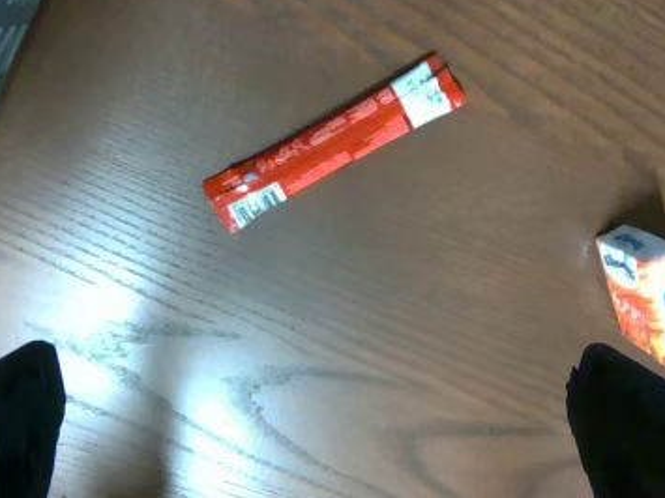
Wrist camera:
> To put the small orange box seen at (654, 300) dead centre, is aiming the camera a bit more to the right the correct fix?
Yes.
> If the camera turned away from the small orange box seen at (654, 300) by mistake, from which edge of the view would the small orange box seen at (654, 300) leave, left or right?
Right.
